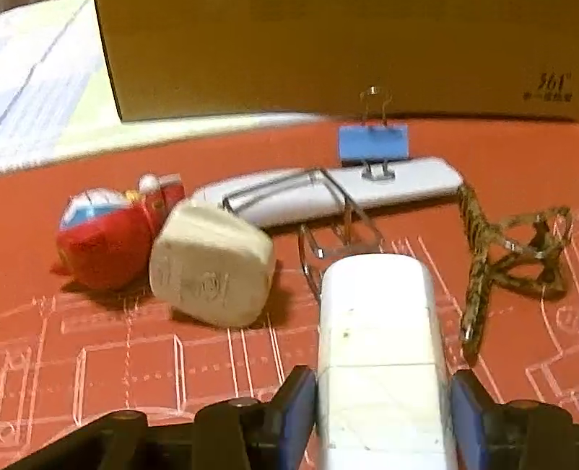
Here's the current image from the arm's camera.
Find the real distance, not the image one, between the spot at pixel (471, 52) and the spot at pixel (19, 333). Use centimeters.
31.1 centimetres
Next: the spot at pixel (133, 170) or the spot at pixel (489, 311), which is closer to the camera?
the spot at pixel (489, 311)
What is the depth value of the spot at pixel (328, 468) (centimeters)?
13.3 centimetres
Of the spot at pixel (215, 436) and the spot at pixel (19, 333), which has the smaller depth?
the spot at pixel (215, 436)
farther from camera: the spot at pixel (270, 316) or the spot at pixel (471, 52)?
the spot at pixel (471, 52)
